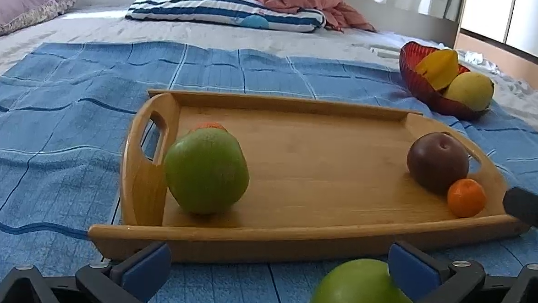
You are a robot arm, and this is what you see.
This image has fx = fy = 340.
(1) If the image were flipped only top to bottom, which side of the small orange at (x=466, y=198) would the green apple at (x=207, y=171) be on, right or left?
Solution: left
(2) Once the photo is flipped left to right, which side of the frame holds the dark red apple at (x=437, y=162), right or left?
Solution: left
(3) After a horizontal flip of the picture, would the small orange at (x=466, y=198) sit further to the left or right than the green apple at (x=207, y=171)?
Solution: left
